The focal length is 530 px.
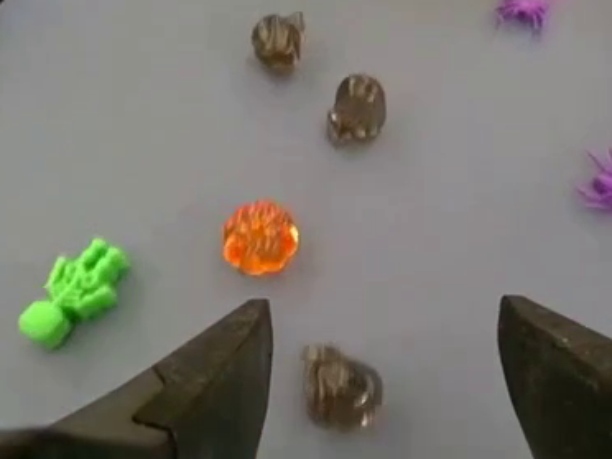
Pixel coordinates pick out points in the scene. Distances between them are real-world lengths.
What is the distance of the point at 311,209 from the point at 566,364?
113 millimetres

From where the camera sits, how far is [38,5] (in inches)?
9.57

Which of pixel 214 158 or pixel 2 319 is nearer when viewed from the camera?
pixel 2 319

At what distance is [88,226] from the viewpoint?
0.181 m

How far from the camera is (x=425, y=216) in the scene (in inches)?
6.97

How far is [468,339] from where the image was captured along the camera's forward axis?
0.155 m

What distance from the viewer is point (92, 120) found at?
206mm

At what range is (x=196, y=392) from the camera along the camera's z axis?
0.068m

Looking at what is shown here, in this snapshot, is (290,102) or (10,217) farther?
(290,102)

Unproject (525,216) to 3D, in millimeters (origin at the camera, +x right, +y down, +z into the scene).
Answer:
(74, -4, 175)

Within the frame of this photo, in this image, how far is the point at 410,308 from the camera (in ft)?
0.526

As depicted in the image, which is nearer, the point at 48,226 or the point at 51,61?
the point at 48,226

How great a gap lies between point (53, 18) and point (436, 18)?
0.166 meters

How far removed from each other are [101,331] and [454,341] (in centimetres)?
10.5

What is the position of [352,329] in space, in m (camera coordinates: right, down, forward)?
(0.014, 0.030, 0.158)

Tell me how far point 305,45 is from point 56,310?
139 mm

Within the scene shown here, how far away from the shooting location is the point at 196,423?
0.213 ft

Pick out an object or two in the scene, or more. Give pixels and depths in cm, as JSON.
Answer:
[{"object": "green skeleton", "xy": [73, 293], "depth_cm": 15.7}, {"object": "dark skull", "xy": [343, 389], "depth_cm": 13.7}, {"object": "Halloween decoration", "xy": [260, 237], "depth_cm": 16.6}]
